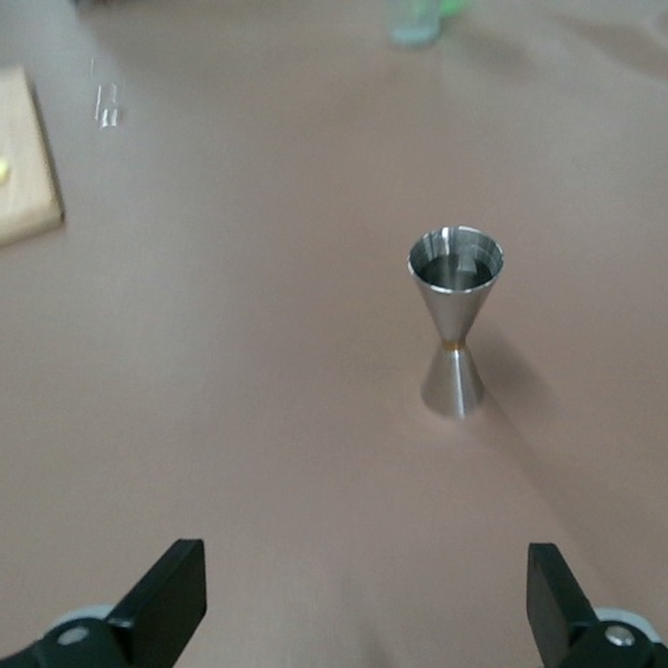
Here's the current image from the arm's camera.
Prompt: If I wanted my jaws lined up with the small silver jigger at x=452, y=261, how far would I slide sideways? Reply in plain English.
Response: Should be 3.7 cm to the right.

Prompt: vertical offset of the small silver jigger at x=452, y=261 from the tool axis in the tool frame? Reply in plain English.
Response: Go 9.5 cm up.

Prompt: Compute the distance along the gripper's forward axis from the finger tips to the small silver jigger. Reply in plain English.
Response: Close to 14.3 cm.

